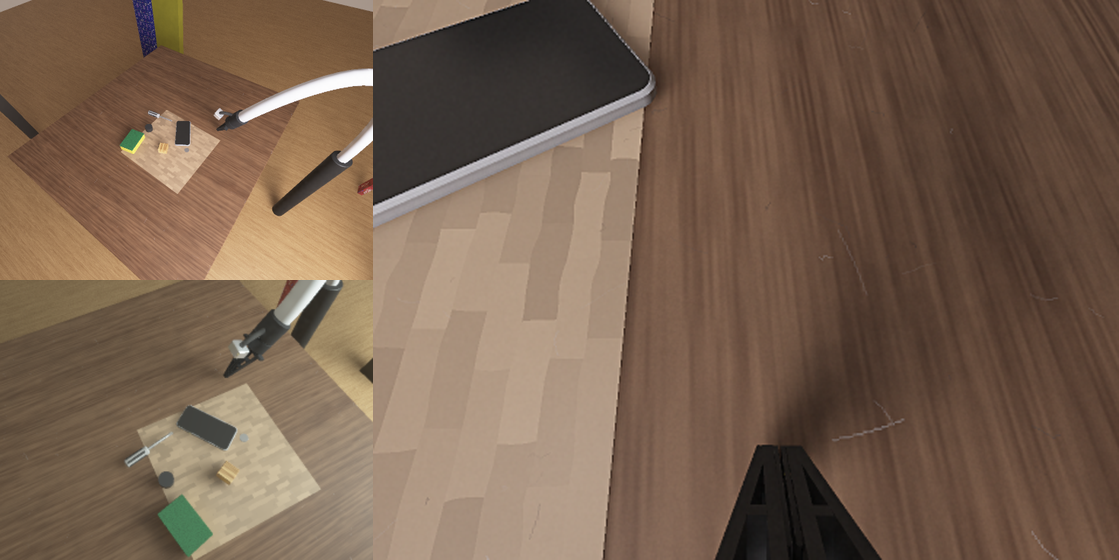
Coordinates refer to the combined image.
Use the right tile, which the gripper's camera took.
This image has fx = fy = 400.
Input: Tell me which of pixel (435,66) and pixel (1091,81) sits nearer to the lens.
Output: pixel (435,66)
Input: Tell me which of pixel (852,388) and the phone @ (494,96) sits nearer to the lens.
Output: pixel (852,388)
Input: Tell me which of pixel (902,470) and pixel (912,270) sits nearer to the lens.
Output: pixel (902,470)
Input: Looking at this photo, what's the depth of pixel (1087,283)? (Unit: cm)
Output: 15.5 centimeters
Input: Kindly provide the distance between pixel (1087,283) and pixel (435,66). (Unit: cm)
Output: 26.7 centimeters
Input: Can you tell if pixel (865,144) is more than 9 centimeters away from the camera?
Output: yep
